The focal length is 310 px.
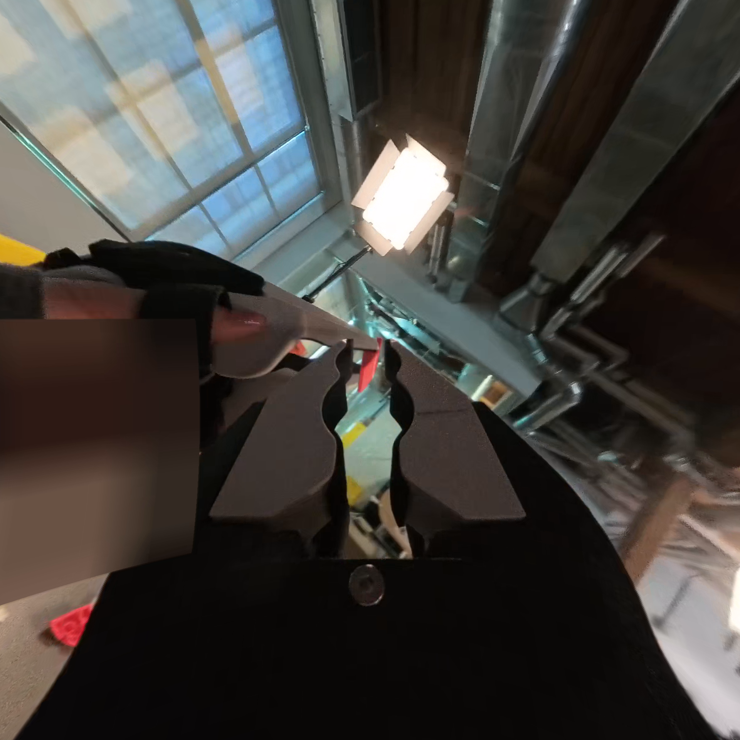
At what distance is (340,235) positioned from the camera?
3798 millimetres

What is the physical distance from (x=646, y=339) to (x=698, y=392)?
0.633 m

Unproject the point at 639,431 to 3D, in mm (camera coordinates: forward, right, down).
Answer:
(3053, 2651, 608)

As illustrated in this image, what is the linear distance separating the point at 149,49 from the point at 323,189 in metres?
1.926

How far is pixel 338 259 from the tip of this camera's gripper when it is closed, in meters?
4.144

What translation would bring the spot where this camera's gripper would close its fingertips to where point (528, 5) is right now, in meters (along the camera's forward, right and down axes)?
(1.186, 0.686, -1.560)

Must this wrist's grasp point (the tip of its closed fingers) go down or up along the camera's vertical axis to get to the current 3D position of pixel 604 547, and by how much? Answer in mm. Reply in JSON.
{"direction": "down", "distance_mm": 47}

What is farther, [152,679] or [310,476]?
[310,476]

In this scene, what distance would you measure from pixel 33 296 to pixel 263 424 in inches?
3.14

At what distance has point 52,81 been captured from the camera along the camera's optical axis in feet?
6.053

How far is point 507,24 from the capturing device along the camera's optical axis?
1.439 m

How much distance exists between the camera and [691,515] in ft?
9.356

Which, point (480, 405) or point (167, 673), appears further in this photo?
point (480, 405)

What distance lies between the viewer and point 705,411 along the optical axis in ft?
8.768

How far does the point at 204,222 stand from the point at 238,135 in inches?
32.94

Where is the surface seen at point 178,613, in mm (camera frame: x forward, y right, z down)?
(47, -29, 37)

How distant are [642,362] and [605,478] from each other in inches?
62.44

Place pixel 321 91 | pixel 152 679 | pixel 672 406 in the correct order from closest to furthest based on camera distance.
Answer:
pixel 152 679
pixel 672 406
pixel 321 91

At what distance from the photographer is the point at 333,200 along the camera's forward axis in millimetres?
3966

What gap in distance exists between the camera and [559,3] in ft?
4.176

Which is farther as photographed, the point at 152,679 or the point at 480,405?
the point at 480,405

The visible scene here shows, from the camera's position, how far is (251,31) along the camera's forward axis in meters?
2.362

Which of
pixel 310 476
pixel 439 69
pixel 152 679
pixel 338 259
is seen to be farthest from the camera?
pixel 338 259

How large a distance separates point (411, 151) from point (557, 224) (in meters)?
1.483

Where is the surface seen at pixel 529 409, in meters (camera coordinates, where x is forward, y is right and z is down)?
(3.530, 1.812, 0.449)

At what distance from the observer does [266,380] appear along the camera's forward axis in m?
0.164

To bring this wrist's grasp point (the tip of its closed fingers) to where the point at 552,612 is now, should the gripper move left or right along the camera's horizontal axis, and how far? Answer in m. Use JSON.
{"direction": "right", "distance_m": 0.028}
